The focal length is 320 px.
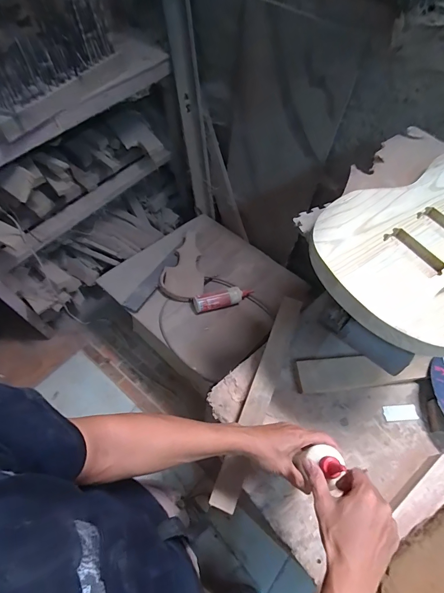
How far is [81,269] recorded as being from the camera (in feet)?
4.650

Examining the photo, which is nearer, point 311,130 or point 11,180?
point 11,180

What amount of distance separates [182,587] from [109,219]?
1.330 metres

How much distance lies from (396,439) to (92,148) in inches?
52.34

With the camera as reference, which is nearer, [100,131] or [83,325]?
[100,131]

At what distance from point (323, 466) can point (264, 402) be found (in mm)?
219

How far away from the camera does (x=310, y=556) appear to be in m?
0.584

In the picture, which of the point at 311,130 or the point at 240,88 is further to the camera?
the point at 240,88

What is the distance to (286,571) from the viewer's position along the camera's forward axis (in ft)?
3.613

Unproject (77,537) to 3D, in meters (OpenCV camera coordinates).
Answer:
(-0.108, 0.180, 0.241)

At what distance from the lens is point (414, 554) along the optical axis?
50.2 cm

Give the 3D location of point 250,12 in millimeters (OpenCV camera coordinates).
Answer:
(87, -879, 1009)

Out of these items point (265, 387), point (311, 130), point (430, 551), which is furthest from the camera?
point (311, 130)

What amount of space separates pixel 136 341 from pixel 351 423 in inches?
40.69

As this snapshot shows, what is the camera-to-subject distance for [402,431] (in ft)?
2.288

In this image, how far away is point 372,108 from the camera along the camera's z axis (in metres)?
0.917

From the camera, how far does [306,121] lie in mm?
1094

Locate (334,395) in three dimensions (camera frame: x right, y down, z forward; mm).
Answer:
(253, 222, 724)

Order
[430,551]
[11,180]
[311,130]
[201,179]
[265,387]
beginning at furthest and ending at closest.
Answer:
1. [201,179]
2. [311,130]
3. [11,180]
4. [265,387]
5. [430,551]

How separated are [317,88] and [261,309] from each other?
0.735m

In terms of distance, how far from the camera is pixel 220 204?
1493 mm

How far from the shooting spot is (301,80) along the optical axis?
103.8 centimetres

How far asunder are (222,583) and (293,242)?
4.149 ft
